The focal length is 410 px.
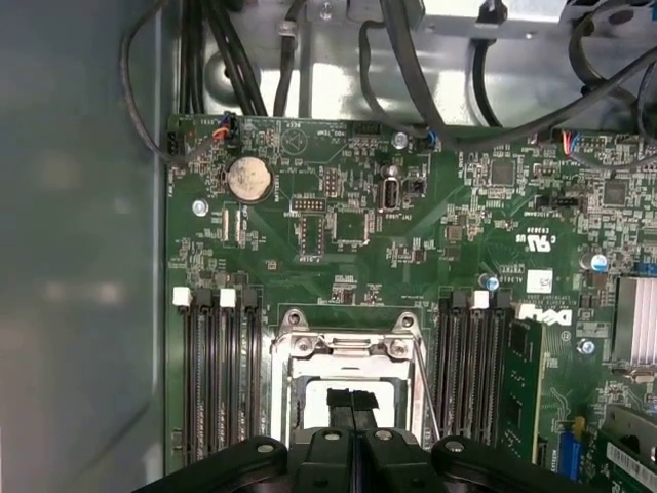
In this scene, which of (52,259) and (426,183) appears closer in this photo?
(52,259)

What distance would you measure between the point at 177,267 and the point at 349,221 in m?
0.087

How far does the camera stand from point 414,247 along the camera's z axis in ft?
0.661

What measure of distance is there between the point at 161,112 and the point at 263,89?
52 mm

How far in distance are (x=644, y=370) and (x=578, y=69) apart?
0.157 m

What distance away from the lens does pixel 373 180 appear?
0.198 metres

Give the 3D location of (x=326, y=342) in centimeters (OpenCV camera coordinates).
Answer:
(-0.1, 4.4, 19.7)

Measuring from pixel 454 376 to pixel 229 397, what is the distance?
113 millimetres

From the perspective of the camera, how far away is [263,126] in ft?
0.640

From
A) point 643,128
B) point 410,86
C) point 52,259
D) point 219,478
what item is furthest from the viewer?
point 643,128

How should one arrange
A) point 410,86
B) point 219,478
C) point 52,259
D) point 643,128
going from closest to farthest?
point 219,478 < point 52,259 < point 410,86 < point 643,128

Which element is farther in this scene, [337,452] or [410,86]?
[410,86]

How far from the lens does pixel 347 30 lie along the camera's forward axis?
20.6cm

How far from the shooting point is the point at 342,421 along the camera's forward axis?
5.13 inches

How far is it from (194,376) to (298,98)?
0.149 metres

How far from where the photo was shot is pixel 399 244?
20.1 cm

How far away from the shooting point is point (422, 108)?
15.1 cm

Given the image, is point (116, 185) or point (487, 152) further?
point (487, 152)

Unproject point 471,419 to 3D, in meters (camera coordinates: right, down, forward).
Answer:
(0.073, 0.086, 0.205)

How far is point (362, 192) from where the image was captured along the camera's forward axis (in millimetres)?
199

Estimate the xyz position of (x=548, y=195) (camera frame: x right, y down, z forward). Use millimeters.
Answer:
(110, -28, 202)

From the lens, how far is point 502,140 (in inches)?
7.49

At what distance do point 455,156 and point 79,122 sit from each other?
0.520 ft
